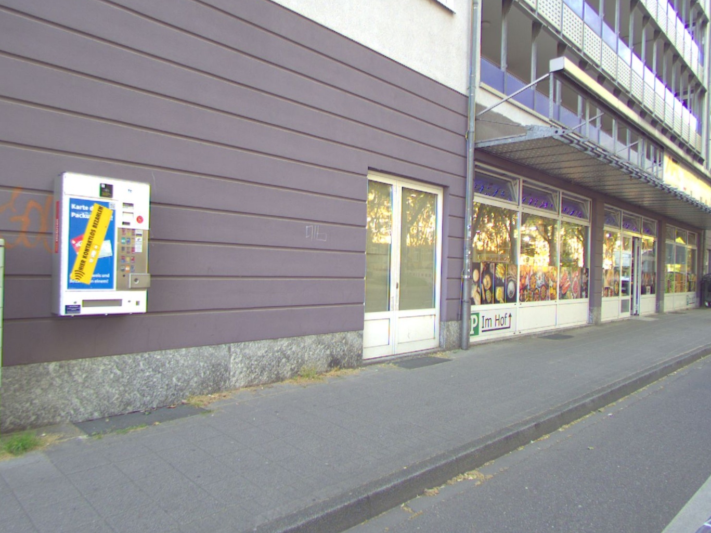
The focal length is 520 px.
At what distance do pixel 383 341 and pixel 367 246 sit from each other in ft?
4.20

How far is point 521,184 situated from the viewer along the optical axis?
1023cm

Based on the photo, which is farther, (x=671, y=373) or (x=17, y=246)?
(x=671, y=373)

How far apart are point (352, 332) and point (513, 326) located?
4654 mm

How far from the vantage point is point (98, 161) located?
4016 mm

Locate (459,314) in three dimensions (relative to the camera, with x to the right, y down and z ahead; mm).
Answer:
(1600, 734, 8298)

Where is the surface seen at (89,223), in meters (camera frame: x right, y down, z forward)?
(-2.01, -0.31, 3.73)

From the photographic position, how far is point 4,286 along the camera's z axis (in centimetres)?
352

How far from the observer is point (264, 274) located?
538 cm

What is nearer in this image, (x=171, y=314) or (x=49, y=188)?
(x=49, y=188)

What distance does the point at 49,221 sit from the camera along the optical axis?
3749mm

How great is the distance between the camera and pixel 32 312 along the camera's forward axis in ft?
12.1

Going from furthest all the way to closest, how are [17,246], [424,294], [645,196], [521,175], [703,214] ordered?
[703,214], [645,196], [521,175], [424,294], [17,246]

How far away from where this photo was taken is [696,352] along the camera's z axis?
32.0ft

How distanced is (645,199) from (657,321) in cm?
333

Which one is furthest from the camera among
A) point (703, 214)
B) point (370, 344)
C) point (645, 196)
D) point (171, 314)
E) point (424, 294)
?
point (703, 214)

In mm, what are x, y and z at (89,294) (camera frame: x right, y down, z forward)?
(-2015, 202, 3735)

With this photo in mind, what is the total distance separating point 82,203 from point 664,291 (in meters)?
18.7

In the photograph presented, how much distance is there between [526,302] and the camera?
1041cm

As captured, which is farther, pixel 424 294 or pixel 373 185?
pixel 424 294

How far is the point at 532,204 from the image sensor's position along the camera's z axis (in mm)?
12777

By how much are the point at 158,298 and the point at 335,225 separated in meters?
2.40

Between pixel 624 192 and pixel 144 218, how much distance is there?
1313 cm
